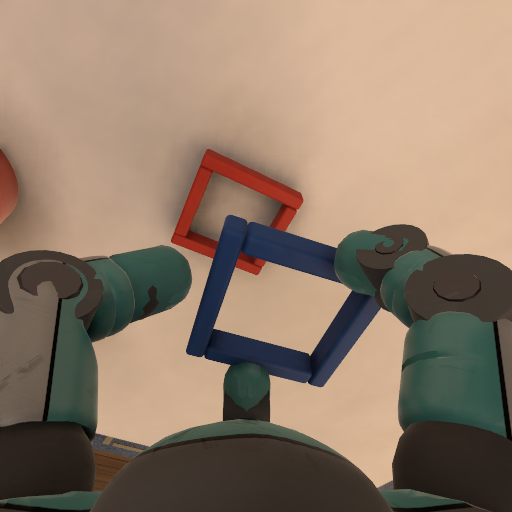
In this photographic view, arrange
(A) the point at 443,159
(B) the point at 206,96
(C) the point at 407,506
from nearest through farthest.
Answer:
1. (C) the point at 407,506
2. (B) the point at 206,96
3. (A) the point at 443,159

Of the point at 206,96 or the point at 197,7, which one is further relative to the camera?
the point at 206,96

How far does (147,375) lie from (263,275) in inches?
7.54

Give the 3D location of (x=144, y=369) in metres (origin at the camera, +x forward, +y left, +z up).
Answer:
(0.337, 0.124, -0.126)

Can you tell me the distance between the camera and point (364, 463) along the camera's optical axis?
0.474 metres

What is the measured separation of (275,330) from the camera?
0.999 feet

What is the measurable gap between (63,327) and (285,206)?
0.543 ft

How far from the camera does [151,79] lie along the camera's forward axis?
18.2 centimetres

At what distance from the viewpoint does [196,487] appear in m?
0.026

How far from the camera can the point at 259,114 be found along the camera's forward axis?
194 mm

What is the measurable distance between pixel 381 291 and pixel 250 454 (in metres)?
0.073

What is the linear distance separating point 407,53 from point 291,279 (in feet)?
0.577

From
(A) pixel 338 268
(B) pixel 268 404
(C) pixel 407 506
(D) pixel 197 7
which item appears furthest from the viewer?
(D) pixel 197 7

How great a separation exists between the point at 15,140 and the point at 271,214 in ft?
0.590

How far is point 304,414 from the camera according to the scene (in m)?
0.393

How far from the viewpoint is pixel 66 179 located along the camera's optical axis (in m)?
0.216

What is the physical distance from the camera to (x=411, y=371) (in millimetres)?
64

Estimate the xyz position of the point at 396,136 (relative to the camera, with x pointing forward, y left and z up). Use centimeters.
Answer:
(20.2, -9.4, 8.0)

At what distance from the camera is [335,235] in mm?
244

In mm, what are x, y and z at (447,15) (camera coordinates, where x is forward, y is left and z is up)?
(167, -105, 132)

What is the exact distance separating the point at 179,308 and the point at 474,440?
0.857 ft

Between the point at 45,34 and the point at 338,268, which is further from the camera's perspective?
the point at 45,34

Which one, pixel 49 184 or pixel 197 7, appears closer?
pixel 197 7
